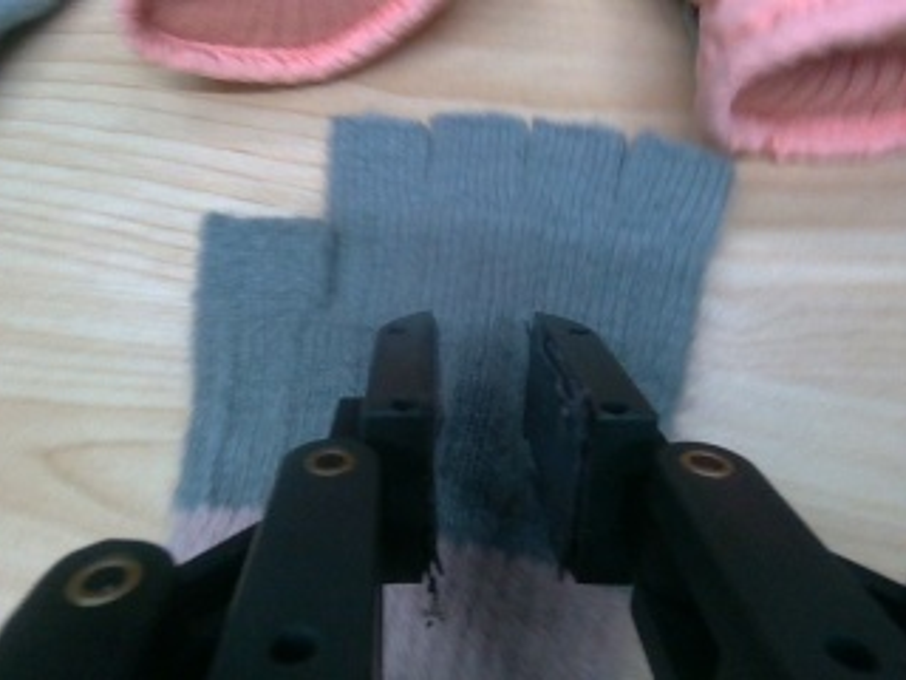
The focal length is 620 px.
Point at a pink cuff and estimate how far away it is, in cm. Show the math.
Position in the image: (247, 41)
Edges: (131, 42), (397, 42)
Size in pixels = 397 − 131 = 266 px
Physical size ≈ 6.6 cm
Depth = focal length × physical size / size in pixels = 620 × 6.6 / 266 = 15.4 cm
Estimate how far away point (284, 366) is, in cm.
11.0
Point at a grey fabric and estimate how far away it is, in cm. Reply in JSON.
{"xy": [508, 219], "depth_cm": 11.9}
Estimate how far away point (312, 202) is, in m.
0.151
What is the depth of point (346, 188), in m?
0.135
